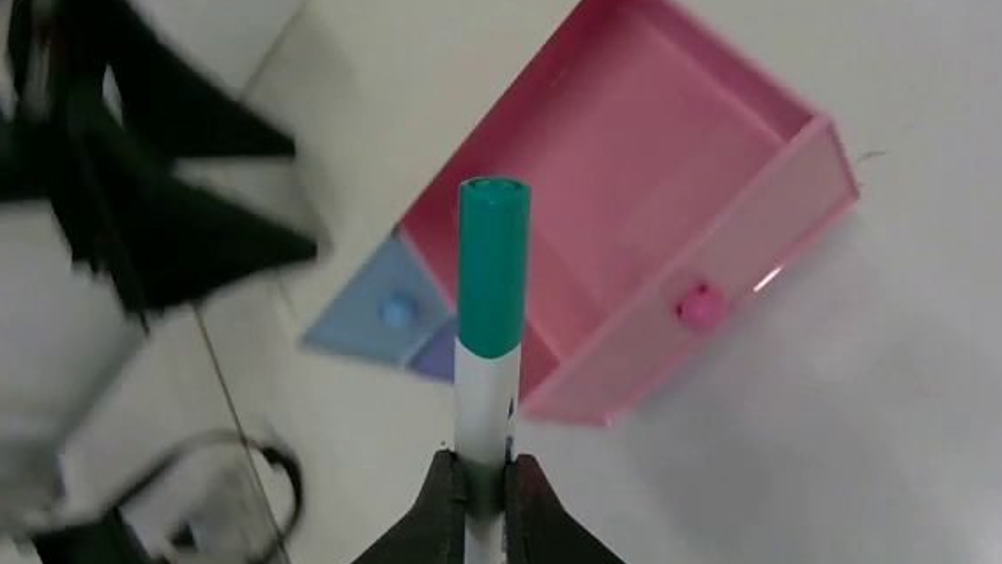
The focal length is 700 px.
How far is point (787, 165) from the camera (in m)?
0.228
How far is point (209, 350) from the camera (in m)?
0.665
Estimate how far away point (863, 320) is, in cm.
34.4
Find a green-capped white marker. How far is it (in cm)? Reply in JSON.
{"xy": [492, 204], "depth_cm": 12.2}
